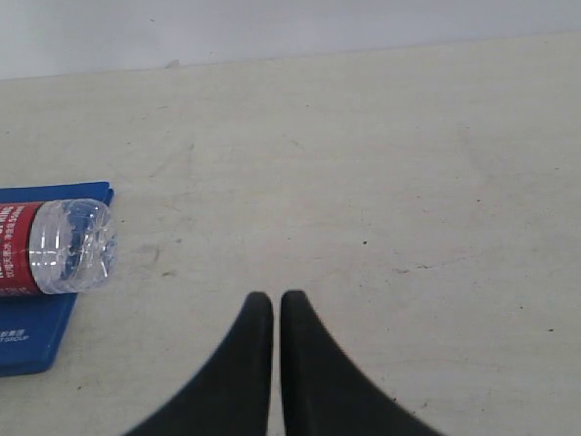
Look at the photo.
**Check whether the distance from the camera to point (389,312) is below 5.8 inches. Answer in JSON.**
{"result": false}

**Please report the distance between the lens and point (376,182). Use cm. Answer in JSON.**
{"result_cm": 41.9}

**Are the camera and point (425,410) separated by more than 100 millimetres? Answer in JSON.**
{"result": true}

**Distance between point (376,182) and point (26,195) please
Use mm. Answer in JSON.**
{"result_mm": 315}

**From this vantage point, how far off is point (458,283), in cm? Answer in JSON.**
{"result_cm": 32.8}

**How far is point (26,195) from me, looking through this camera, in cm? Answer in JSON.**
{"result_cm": 43.8}

